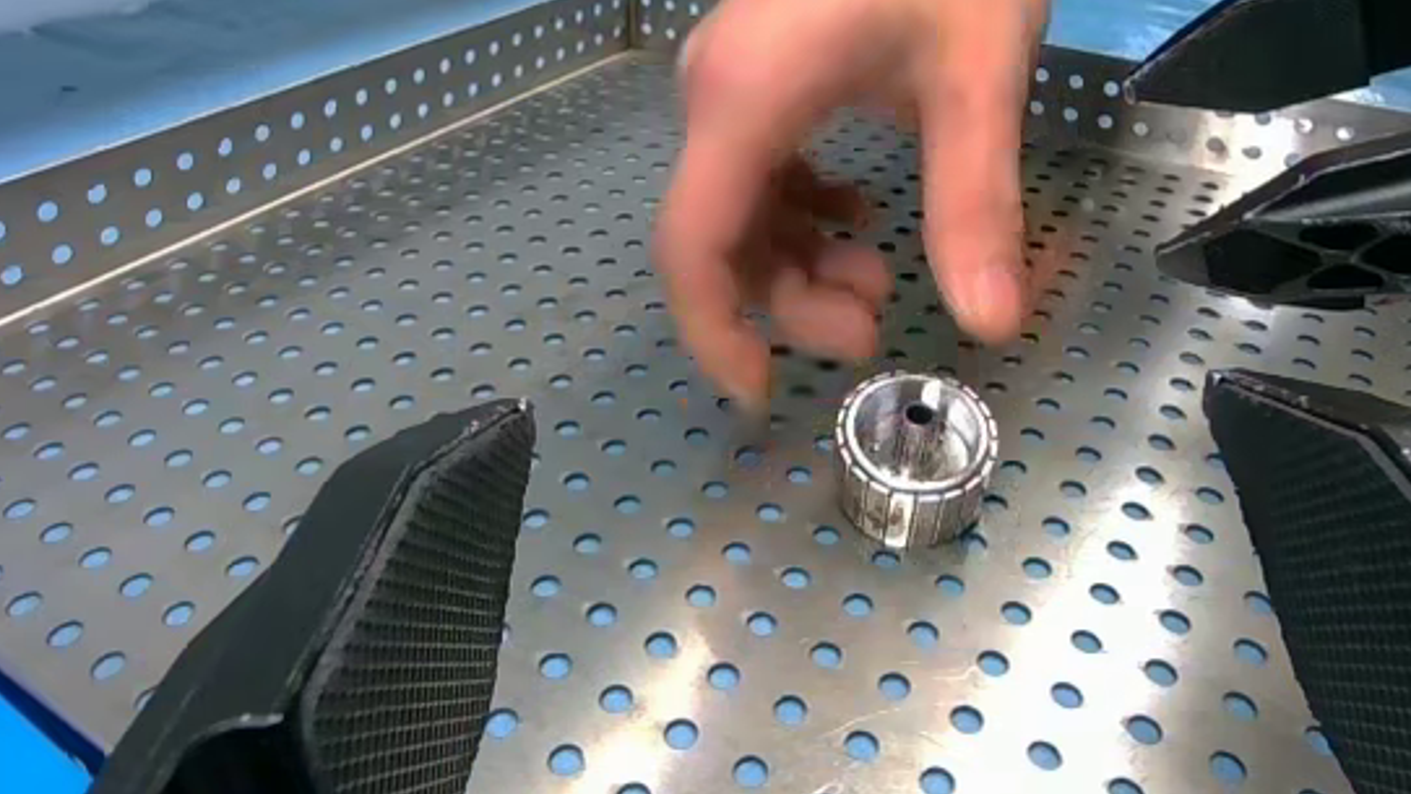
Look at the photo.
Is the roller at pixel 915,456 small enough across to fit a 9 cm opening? Yes
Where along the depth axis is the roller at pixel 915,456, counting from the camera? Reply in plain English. The roller at pixel 915,456 appears at a camera distance of 239 mm.
